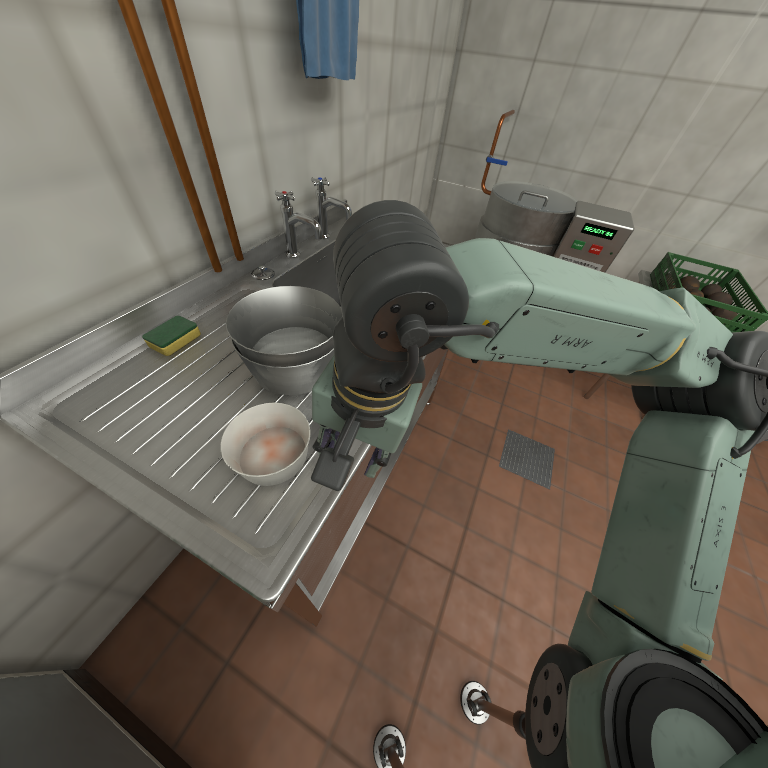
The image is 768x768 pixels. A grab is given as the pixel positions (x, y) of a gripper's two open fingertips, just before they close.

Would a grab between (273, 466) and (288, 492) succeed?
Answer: Yes

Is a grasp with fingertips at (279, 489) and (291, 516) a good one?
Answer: No

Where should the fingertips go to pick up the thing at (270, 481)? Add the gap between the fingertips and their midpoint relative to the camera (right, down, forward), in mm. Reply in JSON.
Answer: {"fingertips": [[272, 468], [294, 487]], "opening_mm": 51, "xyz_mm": [-162, 150, 483]}

